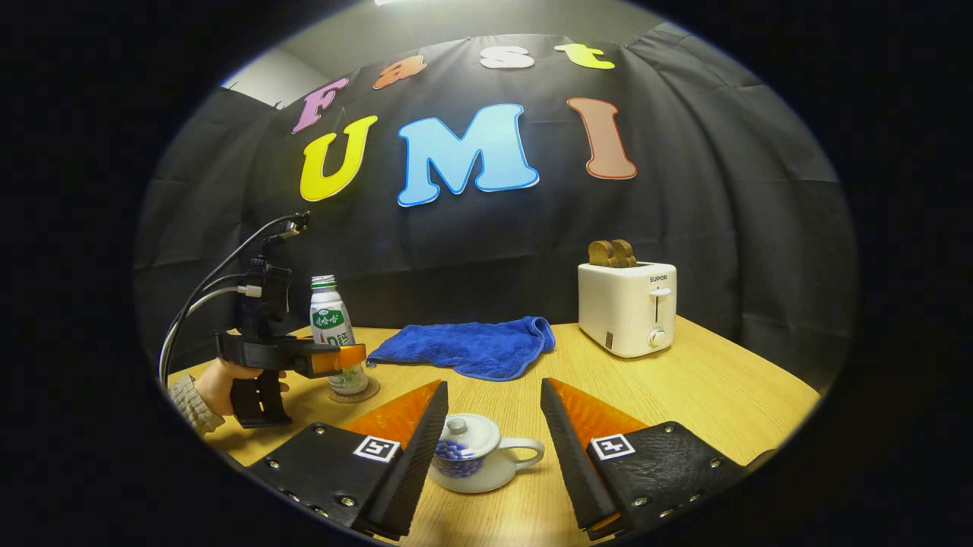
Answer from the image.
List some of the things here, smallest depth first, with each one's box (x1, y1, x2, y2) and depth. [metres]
- white green bottle: [310, 275, 368, 395], 0.268 m
- white toaster: [578, 262, 677, 358], 0.327 m
- blue towel: [368, 317, 555, 381], 0.417 m
- blue letter M: [398, 104, 540, 207], 0.536 m
- yellow letter U: [300, 115, 378, 201], 0.583 m

